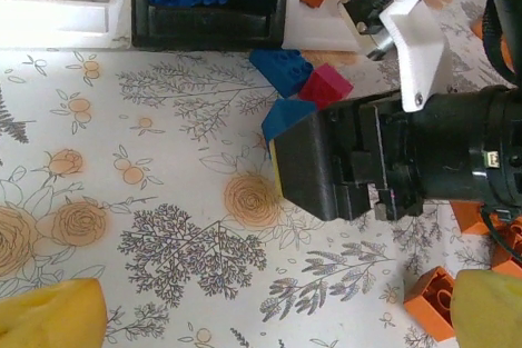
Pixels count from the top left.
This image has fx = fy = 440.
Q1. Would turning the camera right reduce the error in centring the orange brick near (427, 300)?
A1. yes

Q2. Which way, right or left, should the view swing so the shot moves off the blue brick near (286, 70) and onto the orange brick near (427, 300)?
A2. right

